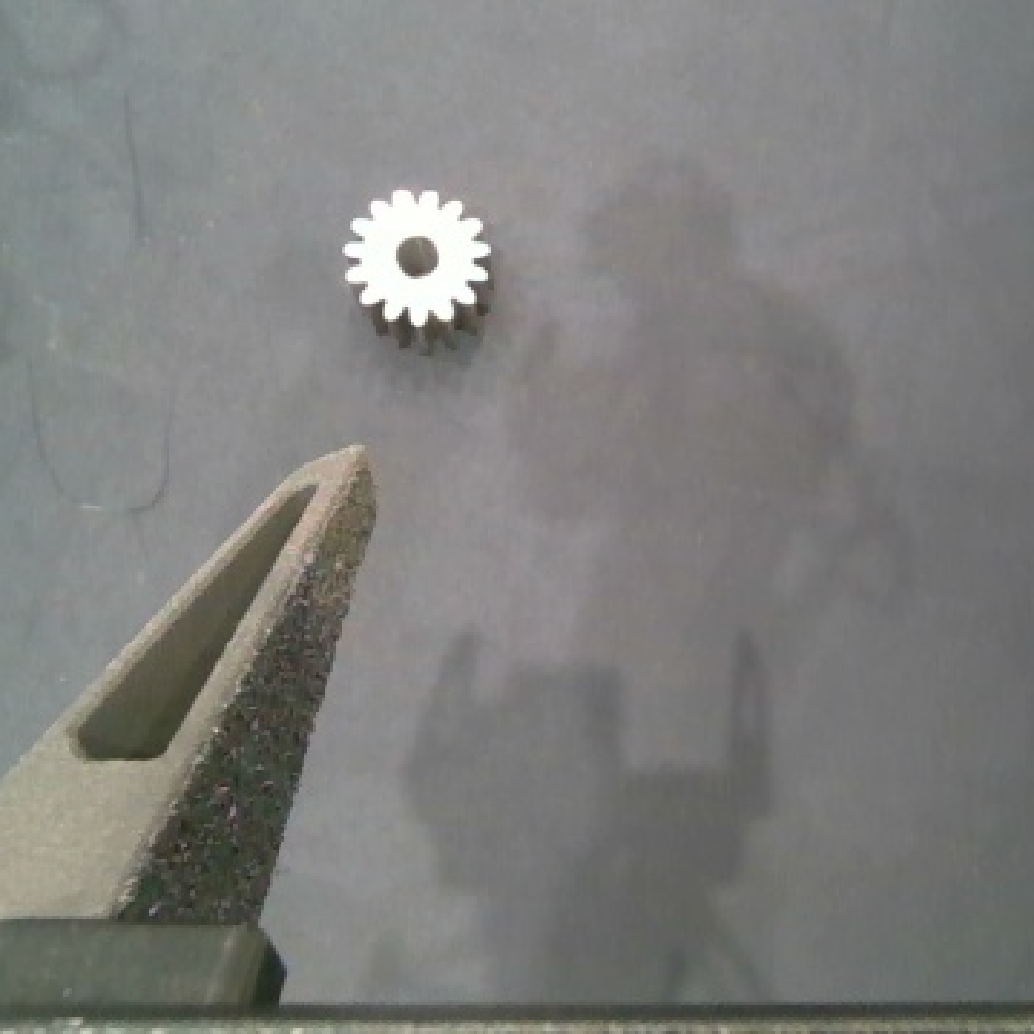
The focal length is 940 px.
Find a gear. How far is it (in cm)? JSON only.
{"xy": [420, 274], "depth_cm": 34.4}
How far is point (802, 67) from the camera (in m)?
0.39
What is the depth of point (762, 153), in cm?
38.3
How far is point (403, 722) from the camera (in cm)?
33.7
